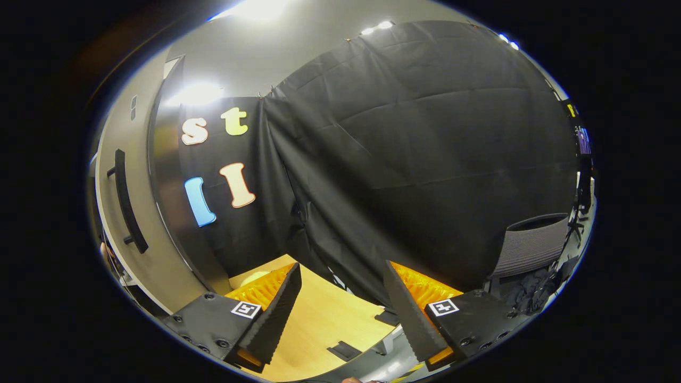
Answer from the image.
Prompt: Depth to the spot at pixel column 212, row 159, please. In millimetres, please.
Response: 801 millimetres

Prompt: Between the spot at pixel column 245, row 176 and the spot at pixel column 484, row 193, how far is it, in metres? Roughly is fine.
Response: 1.27 metres

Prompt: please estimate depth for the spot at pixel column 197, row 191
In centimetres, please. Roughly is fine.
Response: 68 centimetres

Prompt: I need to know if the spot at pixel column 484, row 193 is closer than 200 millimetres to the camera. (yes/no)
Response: No

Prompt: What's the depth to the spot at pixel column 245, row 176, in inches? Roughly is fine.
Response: 39 inches

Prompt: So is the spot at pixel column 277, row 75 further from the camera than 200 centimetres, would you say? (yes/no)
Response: No

